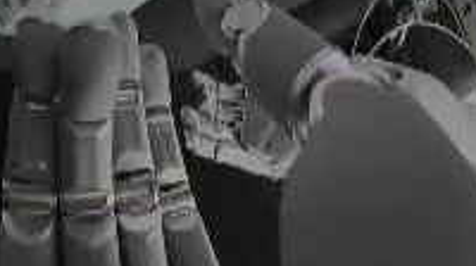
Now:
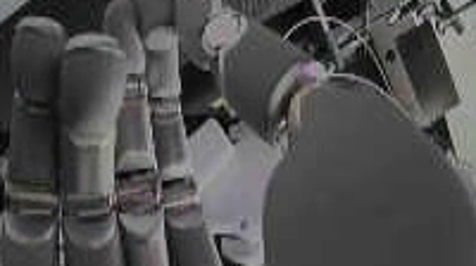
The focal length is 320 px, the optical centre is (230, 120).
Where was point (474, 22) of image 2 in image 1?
out of view
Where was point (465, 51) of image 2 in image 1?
out of view
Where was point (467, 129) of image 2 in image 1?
out of view
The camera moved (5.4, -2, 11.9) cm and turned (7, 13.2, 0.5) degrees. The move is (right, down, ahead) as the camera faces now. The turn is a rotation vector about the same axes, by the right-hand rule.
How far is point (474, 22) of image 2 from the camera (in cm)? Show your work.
In image 1: out of view, so can't triangulate
Depth by eye ~ 264.3 cm
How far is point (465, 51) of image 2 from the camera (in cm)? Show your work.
In image 1: out of view, so can't triangulate
Depth by eye ~ 276.8 cm
